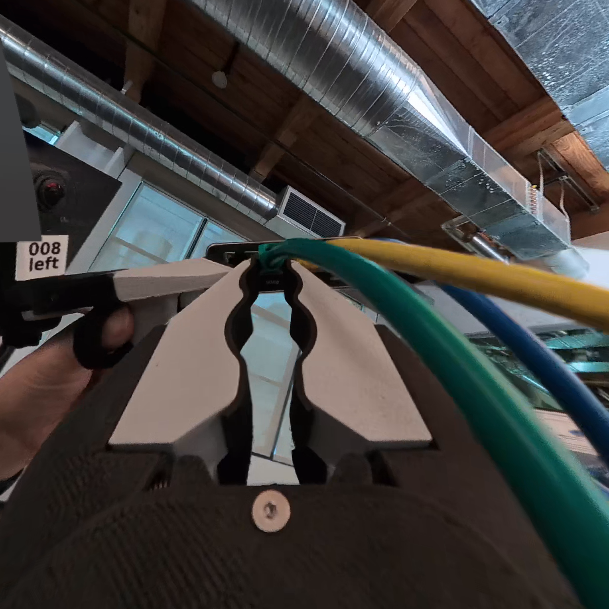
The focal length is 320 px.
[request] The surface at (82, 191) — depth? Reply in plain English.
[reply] The surface at (82, 191) lies at roughly 133.9 cm from the camera.
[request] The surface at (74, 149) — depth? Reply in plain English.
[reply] The surface at (74, 149) lies at roughly 240.6 cm from the camera.
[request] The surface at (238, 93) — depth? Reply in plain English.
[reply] The surface at (238, 93) lies at roughly 260.9 cm from the camera.
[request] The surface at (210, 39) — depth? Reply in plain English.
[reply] The surface at (210, 39) lies at roughly 225.7 cm from the camera.
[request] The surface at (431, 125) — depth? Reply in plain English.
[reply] The surface at (431, 125) lies at roughly 177.4 cm from the camera.
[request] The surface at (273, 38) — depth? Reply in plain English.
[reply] The surface at (273, 38) lies at roughly 150.2 cm from the camera.
